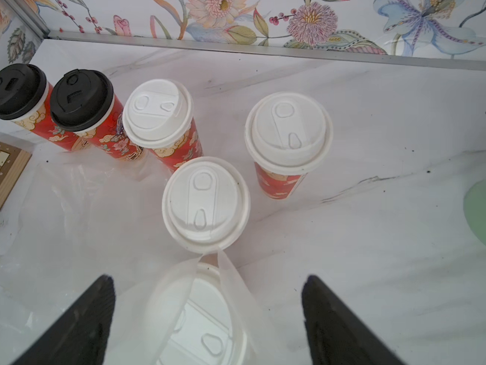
Input: Could a parallel gripper set to 140 mm close around the white-lidded red cup at [156, 114]? Format: JSON
Output: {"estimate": true}
Input: How much distance lies between the black-lidded cup at [16, 90] and the white-lidded red cup at [156, 114], point to point in mm? Format: JSON
Output: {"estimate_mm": 221}
